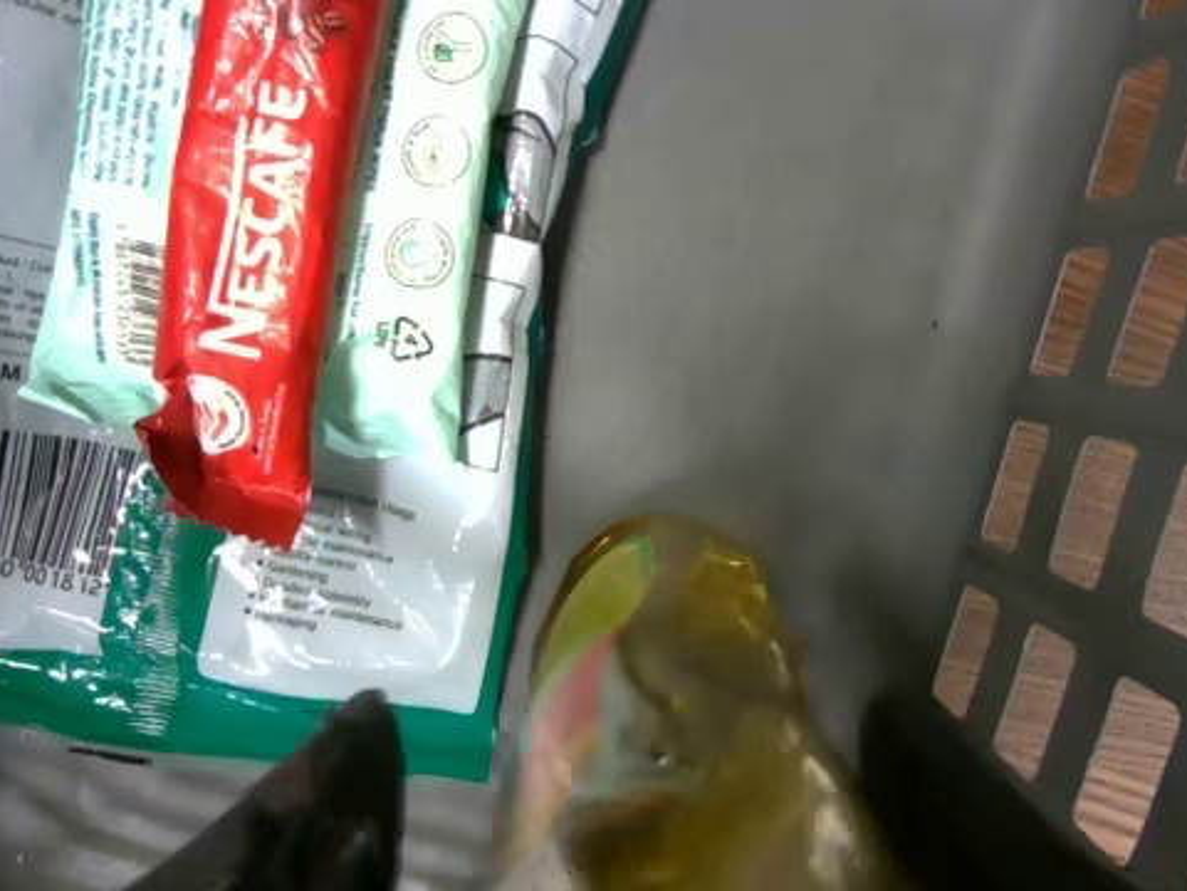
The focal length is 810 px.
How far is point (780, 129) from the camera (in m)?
0.171
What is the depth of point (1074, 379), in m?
0.152
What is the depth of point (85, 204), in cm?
14.1
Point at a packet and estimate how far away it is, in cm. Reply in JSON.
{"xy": [394, 370], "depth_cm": 15.3}
